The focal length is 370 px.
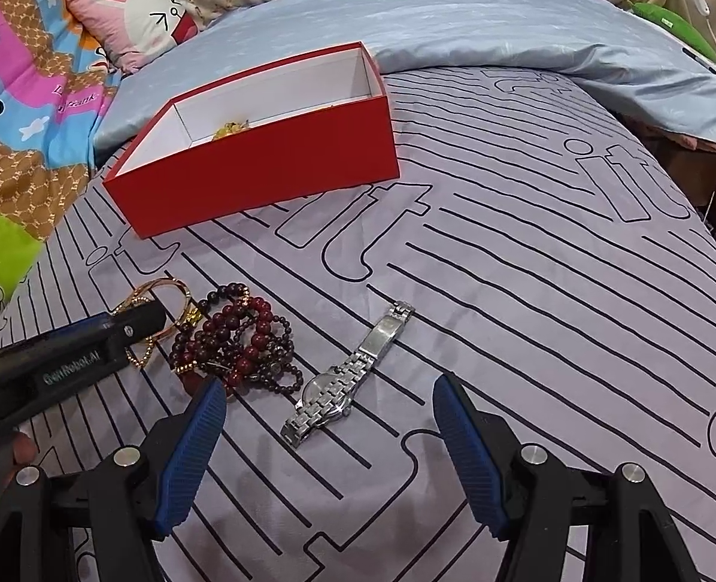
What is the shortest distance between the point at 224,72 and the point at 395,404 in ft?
1.733

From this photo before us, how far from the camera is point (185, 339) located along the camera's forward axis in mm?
207

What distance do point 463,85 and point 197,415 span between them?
15.92 inches

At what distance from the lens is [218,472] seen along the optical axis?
0.156 m

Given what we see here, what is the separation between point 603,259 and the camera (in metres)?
0.187

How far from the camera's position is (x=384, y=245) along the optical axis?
8.95 inches

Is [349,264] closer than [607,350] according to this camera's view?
No

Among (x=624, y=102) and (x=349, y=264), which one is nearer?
(x=349, y=264)

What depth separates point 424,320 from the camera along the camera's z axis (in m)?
0.190

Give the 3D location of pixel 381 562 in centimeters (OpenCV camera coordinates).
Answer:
(1.1, 10.9, 12.0)

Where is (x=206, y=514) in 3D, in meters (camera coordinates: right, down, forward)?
(-0.069, 0.106, 0.142)

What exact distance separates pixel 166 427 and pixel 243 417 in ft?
0.306

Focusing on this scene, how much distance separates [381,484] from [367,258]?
13.0 cm

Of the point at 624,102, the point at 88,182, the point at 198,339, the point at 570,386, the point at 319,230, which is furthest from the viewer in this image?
the point at 88,182

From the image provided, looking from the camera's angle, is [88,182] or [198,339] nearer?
[198,339]

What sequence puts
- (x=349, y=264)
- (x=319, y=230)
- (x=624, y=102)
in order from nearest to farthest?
1. (x=349, y=264)
2. (x=319, y=230)
3. (x=624, y=102)

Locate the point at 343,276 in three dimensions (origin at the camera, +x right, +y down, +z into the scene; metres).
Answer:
(-0.008, -0.008, 0.218)

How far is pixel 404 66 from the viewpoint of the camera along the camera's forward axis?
0.398m

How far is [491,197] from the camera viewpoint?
0.236 metres

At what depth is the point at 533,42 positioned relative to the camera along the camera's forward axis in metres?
0.367

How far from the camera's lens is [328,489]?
0.145 metres

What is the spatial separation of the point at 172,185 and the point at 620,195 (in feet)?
1.096

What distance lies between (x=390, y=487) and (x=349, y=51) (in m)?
0.391
